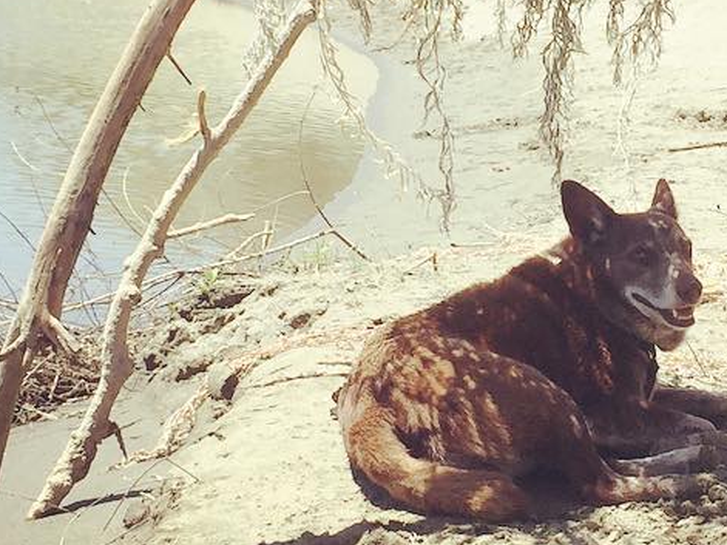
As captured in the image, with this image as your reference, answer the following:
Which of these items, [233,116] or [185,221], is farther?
[185,221]

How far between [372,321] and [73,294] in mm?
2402

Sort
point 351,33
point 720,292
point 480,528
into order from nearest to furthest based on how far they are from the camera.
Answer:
point 480,528 → point 720,292 → point 351,33

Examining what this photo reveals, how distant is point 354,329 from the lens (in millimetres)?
6228

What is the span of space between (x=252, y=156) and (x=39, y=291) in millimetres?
7515

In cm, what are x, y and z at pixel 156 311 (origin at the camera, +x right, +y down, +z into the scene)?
(-116, 21, 751)

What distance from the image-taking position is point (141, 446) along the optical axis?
5.89 metres

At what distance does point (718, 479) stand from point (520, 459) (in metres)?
0.75

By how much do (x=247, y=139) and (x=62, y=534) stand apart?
24.0 ft

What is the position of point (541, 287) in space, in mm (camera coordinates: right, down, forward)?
(670, 59, 4789)

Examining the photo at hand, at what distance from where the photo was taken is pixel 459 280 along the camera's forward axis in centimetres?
684

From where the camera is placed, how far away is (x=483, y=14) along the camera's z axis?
14.2 metres

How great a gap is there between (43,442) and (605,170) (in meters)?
4.44

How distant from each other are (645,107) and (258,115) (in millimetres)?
4383

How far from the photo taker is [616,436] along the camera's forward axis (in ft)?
15.7

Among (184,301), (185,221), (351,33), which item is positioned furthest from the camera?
(351,33)

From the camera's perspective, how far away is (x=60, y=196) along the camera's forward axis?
4.07 meters

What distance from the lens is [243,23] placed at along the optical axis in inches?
690

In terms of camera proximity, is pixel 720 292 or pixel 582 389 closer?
pixel 582 389

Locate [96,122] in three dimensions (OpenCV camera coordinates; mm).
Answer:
(-813, -465, 4037)

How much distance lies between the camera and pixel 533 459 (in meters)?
4.35

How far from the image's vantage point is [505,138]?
10.4m

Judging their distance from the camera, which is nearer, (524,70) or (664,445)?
(664,445)
